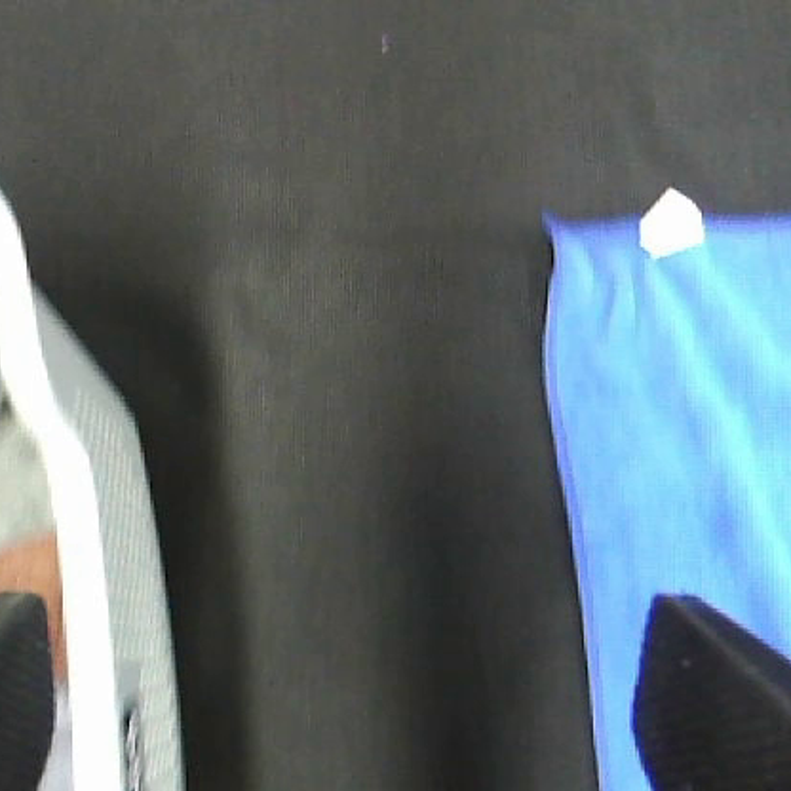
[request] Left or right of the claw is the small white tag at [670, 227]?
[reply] right
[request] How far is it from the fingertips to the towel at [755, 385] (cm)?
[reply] 35.9
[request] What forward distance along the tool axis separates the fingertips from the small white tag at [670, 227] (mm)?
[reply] 343
